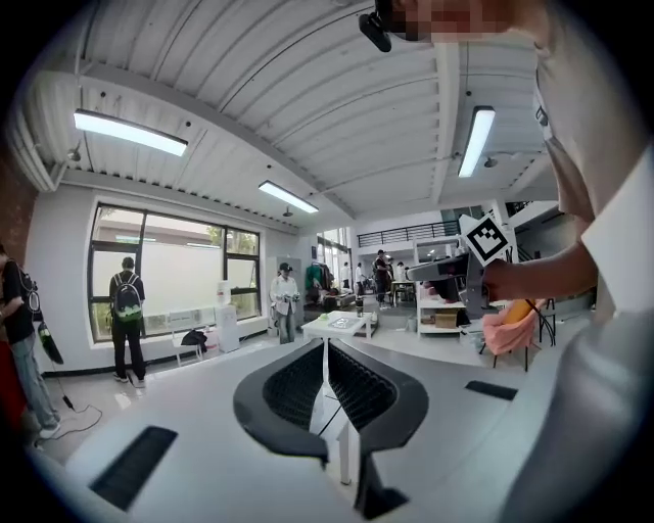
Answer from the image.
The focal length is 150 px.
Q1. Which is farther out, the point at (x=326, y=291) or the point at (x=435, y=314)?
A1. the point at (x=326, y=291)

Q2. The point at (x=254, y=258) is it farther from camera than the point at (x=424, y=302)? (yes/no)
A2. yes

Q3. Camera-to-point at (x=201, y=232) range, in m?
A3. 2.73 metres

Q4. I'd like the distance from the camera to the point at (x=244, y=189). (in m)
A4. 2.45 metres

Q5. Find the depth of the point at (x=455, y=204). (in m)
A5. 2.74 metres

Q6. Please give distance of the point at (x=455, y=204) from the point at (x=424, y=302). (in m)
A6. 2.31 metres

